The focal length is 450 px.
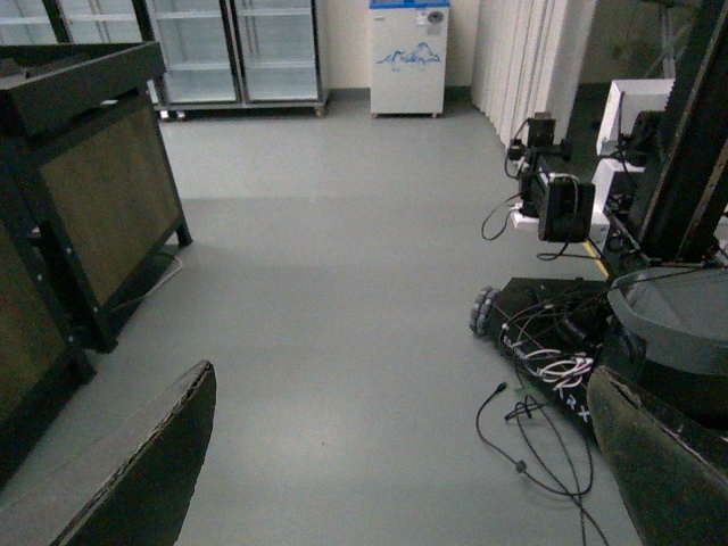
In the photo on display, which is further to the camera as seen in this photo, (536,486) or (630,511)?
(536,486)

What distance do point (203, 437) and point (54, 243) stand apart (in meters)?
1.24

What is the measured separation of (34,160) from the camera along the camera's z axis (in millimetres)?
1039

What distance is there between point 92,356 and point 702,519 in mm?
1376

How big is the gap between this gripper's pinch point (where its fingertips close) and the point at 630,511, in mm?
51

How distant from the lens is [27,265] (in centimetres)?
102.3

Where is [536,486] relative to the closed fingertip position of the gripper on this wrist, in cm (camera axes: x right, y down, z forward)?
(32.3, 37.8, 76.5)

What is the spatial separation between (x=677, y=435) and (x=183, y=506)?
0.09 meters

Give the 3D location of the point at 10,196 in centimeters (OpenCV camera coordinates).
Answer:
(-77.1, -18.0, 97.8)

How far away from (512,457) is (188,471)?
956mm

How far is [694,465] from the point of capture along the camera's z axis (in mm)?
71

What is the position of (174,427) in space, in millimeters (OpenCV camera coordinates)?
(-34, 27, 81)

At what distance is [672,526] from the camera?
0.08m

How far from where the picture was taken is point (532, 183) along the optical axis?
1025 mm

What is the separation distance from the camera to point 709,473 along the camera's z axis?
69 mm

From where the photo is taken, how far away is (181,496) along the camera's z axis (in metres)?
0.09

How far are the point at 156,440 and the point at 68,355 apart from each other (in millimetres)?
1276

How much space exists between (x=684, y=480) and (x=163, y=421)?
88 mm

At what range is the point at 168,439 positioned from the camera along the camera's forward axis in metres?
0.08

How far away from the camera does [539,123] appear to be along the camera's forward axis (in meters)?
1.06

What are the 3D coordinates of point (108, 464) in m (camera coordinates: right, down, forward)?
(-0.039, 0.028, 0.068)
